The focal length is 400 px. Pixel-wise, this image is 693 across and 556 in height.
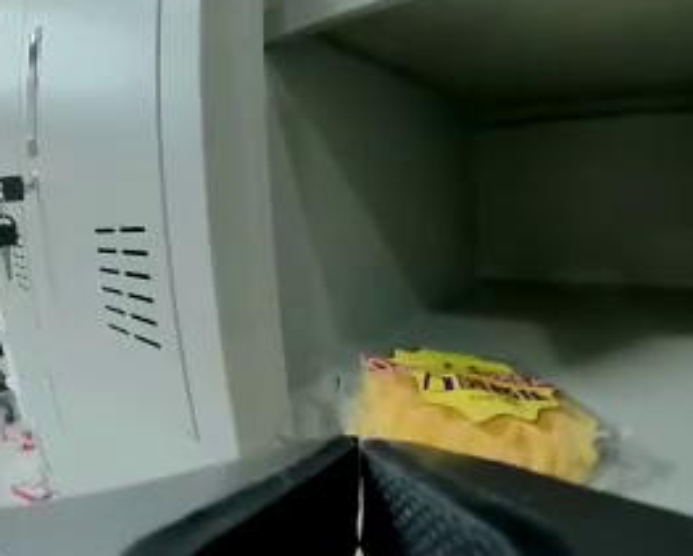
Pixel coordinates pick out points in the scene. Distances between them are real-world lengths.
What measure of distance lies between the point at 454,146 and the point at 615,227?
202 millimetres

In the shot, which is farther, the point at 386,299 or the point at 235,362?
the point at 386,299

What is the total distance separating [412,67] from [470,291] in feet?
0.837

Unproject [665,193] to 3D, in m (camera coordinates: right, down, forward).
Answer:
(0.336, -0.082, 0.341)

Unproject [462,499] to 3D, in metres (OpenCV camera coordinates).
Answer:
(0.022, 0.045, 0.074)

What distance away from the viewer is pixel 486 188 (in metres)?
0.457

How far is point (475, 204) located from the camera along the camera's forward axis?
46.0cm

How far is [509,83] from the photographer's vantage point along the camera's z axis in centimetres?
31.3

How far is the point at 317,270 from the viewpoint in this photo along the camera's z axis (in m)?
0.228

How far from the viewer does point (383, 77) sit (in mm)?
268

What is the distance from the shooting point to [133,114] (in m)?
0.159

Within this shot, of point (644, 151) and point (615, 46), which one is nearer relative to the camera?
point (615, 46)

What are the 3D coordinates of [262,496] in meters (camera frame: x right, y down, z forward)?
(-0.017, 0.045, 0.077)

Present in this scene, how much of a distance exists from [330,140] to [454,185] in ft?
0.691

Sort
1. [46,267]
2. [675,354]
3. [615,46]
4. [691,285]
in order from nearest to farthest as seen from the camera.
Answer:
1. [615,46]
2. [675,354]
3. [46,267]
4. [691,285]

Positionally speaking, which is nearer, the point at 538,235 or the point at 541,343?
the point at 541,343

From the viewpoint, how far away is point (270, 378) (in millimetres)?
164

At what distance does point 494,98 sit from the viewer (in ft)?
1.260

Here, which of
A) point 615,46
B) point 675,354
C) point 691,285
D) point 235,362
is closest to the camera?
point 235,362

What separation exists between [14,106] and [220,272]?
36.5 centimetres

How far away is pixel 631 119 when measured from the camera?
34.4 centimetres

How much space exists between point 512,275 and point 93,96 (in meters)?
0.450

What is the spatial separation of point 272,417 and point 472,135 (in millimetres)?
399
